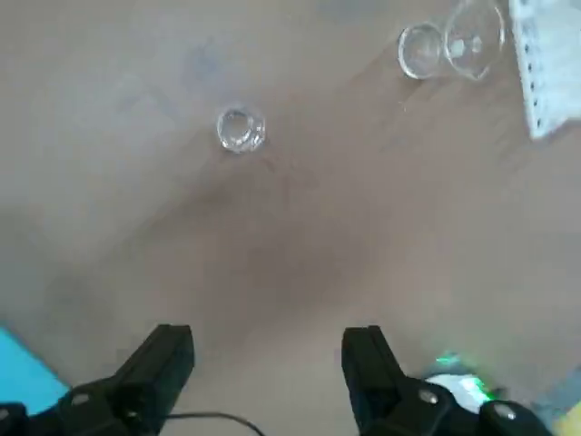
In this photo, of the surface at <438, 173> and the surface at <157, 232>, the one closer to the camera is the surface at <157, 232>.
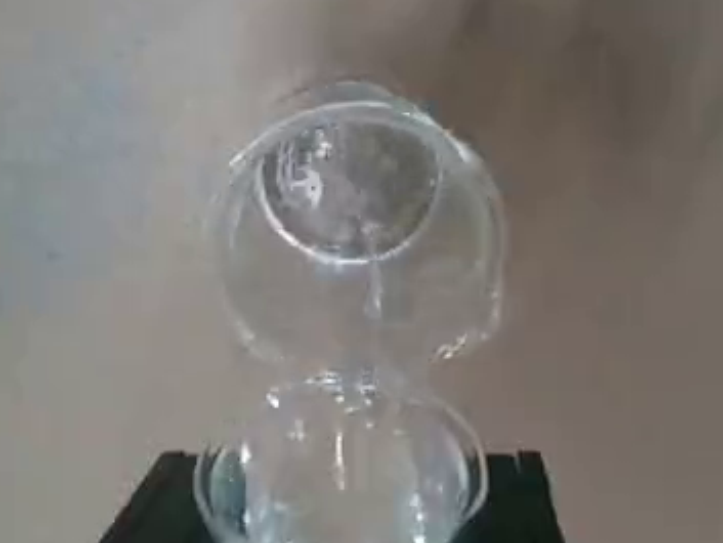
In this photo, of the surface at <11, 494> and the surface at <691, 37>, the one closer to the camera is the surface at <691, 37>.
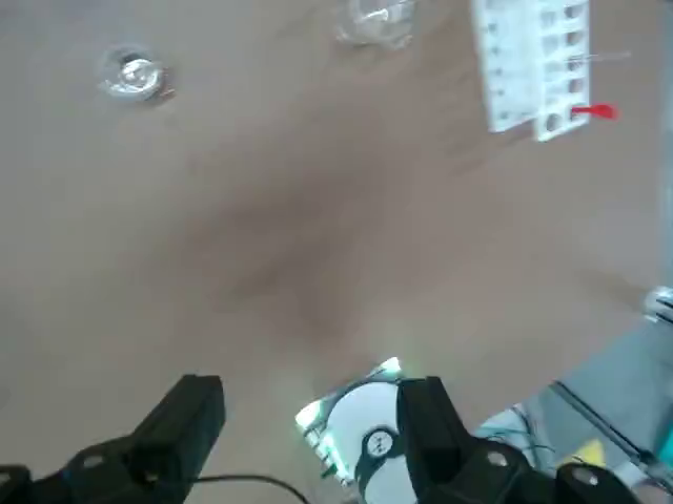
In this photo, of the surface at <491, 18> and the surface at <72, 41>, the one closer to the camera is the surface at <72, 41>.
